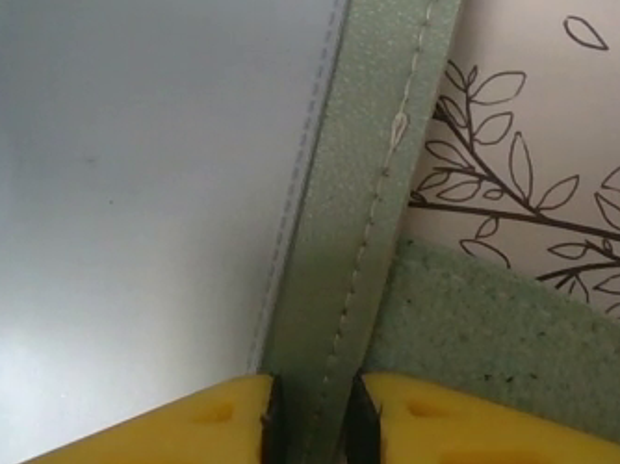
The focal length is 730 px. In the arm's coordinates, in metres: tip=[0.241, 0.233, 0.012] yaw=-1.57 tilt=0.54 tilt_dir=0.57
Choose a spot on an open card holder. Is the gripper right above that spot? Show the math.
Open card holder: pixel (403, 151)
Spot straight below the gripper: (321, 405)
Error right in the picture ≈ 0.012 m
Error up in the picture ≈ 0.033 m
Picture right, in the arm's axes = (cos(yaw), sin(yaw)) = (cos(-1.57), sin(-1.57)) = (0.001, -1.000)
Picture up, in the arm's axes = (-sin(yaw), cos(yaw)) = (1.000, 0.001)
Move = error right × picture right + error up × picture up = 0.012 × (0.001, -1.000) + 0.033 × (1.000, 0.001) = (0.033, -0.012) m
New position = tip + move = (0.241, 0.233) + (0.033, -0.012) = (0.274, 0.221) m
Distance to move = √(0.033² + (-0.012)²) = 0.035 m
Lined up (within 0.02 m)? 0.035 ≥ 0.02, so no
